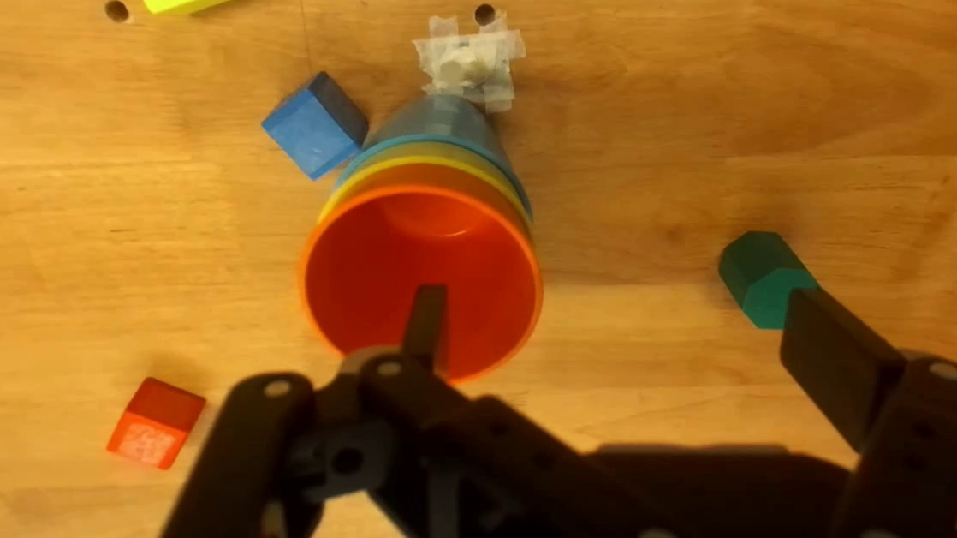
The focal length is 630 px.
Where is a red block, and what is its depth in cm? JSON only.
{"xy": [160, 416], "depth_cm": 35.6}
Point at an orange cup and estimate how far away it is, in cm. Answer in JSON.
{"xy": [422, 226], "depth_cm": 26.6}
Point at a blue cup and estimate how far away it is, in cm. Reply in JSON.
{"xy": [437, 116], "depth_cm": 24.5}
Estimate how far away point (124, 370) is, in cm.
37.0
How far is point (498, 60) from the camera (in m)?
0.29
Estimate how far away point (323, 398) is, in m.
0.11
